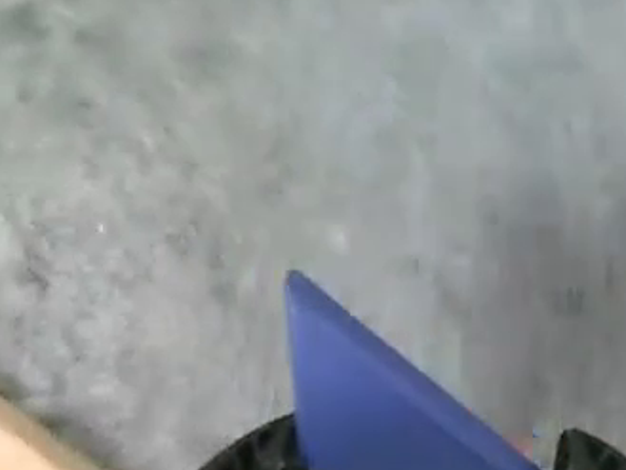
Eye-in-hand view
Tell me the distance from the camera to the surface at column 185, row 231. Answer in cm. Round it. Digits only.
17
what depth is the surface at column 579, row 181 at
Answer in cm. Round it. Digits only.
17
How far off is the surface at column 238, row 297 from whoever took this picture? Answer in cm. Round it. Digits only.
17
